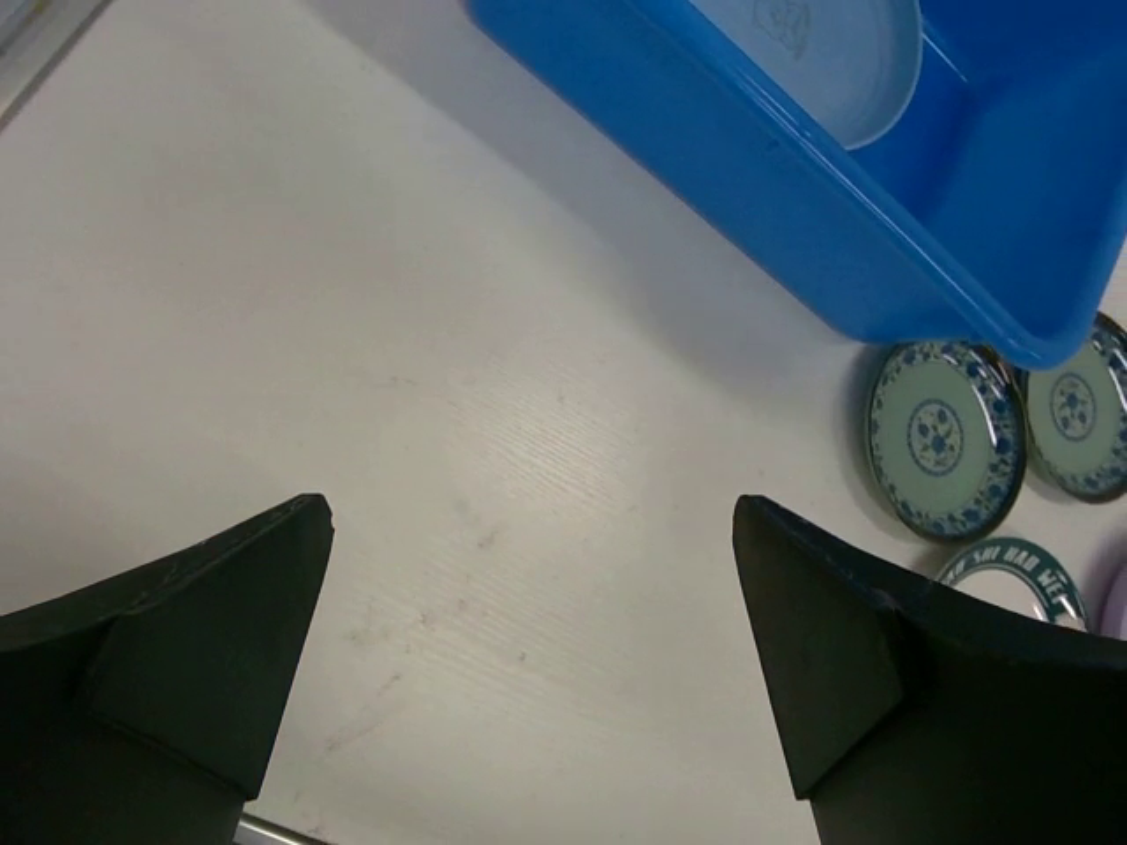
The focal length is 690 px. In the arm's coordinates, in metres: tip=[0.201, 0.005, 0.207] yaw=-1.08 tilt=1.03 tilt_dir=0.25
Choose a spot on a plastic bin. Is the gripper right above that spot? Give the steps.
Plastic bin: pixel (972, 227)
Going straight down, the gripper lands at: (407, 502)
Gap right in the picture ≈ 0.347 m
Gap up in the picture ≈ 0.172 m
Picture right, in the arm's axes = (cos(yaw), sin(yaw)) = (cos(-1.08), sin(-1.08)) = (0.471, -0.882)
Picture up, in the arm's axes = (-sin(yaw), cos(yaw)) = (0.882, 0.471)
Move = gap right × picture right + gap up × picture up = 0.347 × (0.471, -0.882) + 0.172 × (0.882, 0.471) = (0.315, -0.225) m
New position = tip + move = (0.201, 0.005) + (0.315, -0.225) = (0.516, -0.220) m
Length of the move = √(0.315² + (-0.225)²) = 0.387 m
Lined up (within 0.02 m)? 0.387 ≥ 0.02, so no
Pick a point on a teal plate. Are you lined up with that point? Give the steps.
Teal plate: pixel (944, 421)
Going straight down, the gripper lands at: (407, 502)
Gap right in the picture ≈ 0.363 m
Gap up in the picture ≈ 0.052 m
Picture right, in the arm's axes = (cos(yaw), sin(yaw)) = (cos(-1.08), sin(-1.08)) = (0.471, -0.882)
Picture up, in the arm's axes = (-sin(yaw), cos(yaw)) = (0.882, 0.471)
Move = gap right × picture right + gap up × picture up = 0.363 × (0.471, -0.882) + 0.052 × (0.882, 0.471) = (0.217, -0.296) m
New position = tip + move = (0.201, 0.005) + (0.217, -0.296) = (0.418, -0.291) m
Length of the move = √(0.217² + (-0.296)²) = 0.367 m
Lined up (within 0.02 m)? 0.367 ≥ 0.02, so no
